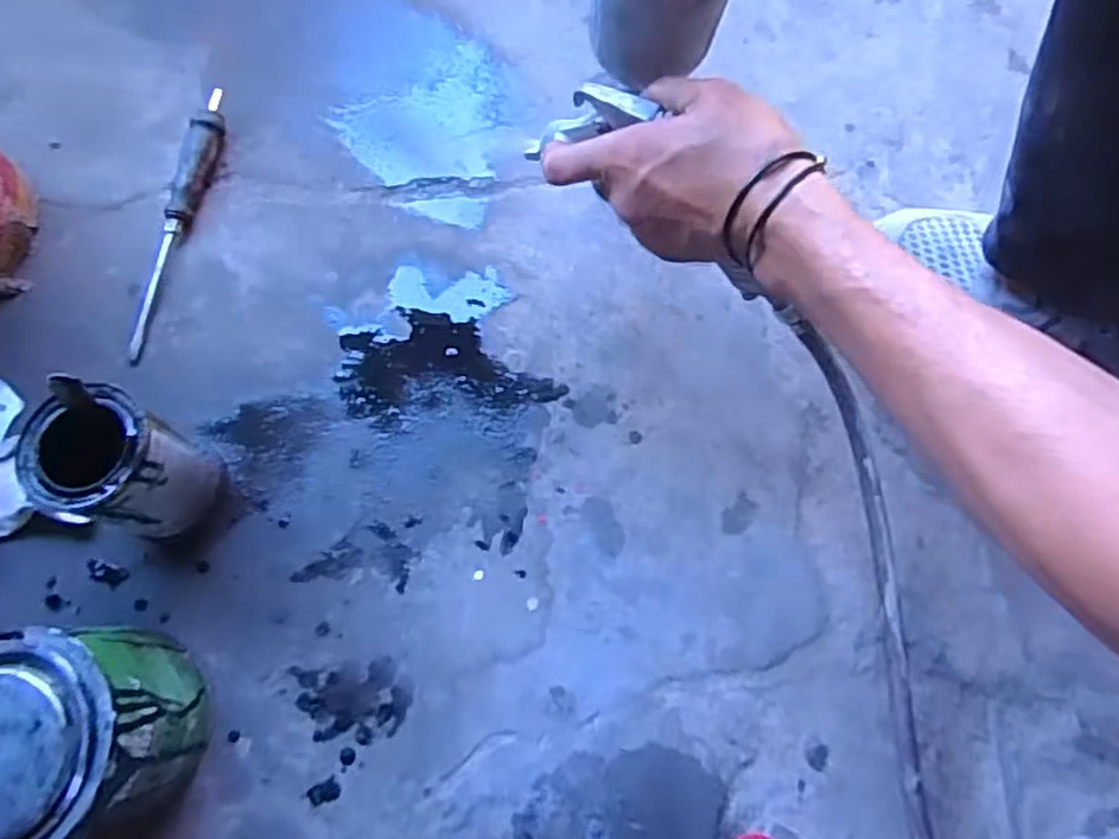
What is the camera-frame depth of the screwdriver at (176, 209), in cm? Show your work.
Edges: (220, 88), (138, 364)
Physical span across the view ≈ 23.1 cm
Span in the image = √((220 - 138)² + (364 - 88)²) = 288 px
Focal length ≈ 790 px
Depth = focal length · physical span / span in the image = 790 · 23.1 / 288 = 63.4 cm
